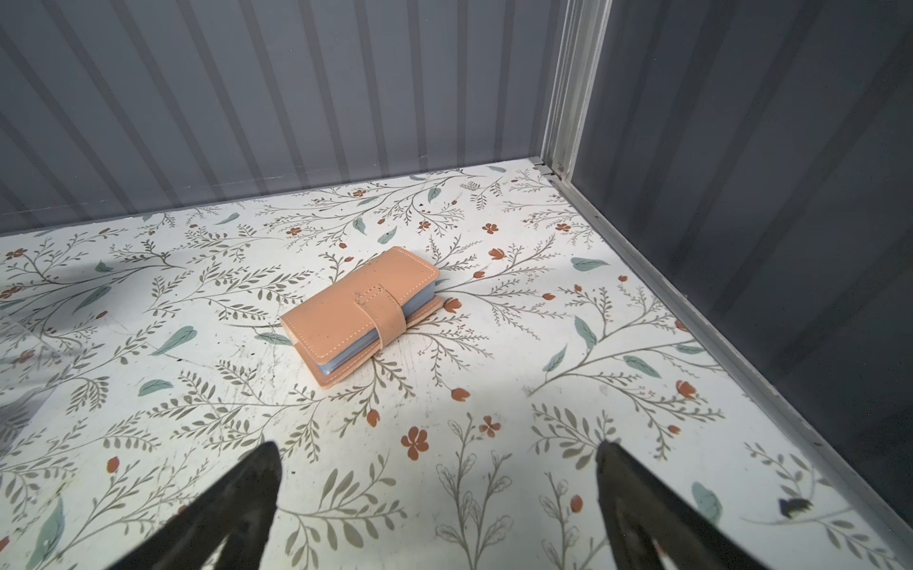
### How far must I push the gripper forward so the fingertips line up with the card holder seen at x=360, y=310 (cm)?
Estimated 12.6 cm.

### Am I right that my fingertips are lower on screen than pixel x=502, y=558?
No.

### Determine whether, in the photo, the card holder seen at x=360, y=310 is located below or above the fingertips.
The card holder seen at x=360, y=310 appears above the fingertips in the photo.

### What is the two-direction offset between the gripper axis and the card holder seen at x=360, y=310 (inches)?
It's 2.1 in left and 1.2 in down in the gripper's frame.

